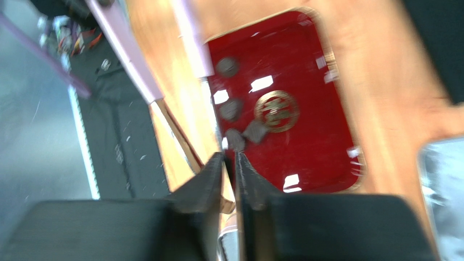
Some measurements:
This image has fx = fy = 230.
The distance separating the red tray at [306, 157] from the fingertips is 7.5 inches.
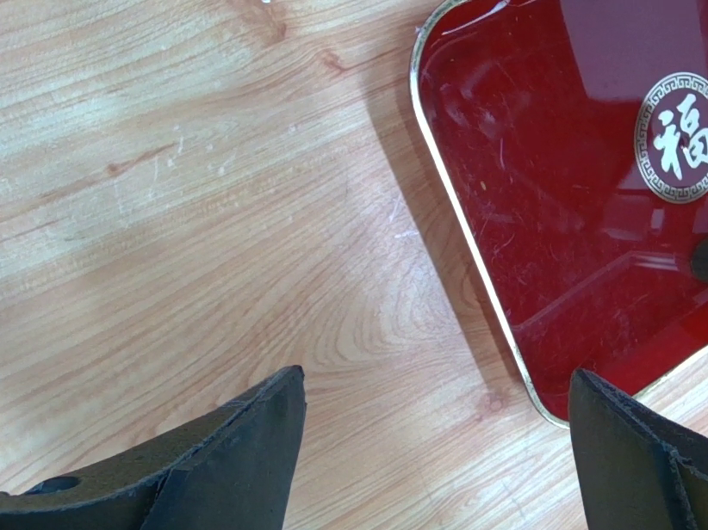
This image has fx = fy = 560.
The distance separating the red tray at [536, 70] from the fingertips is 5.3 inches.
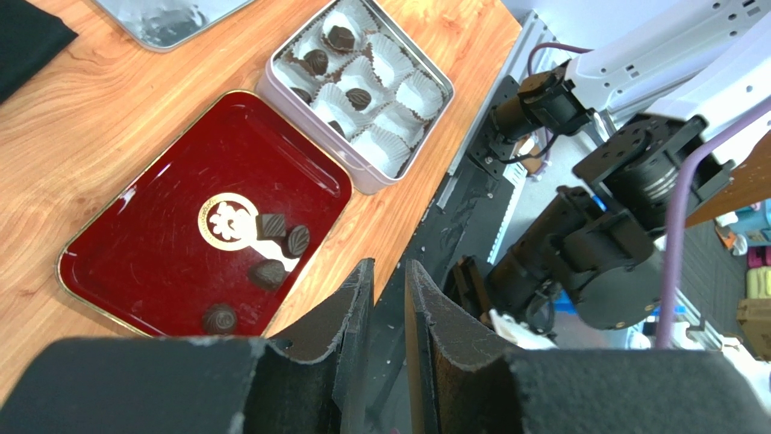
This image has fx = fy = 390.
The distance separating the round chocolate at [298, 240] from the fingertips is 10.3 inches.
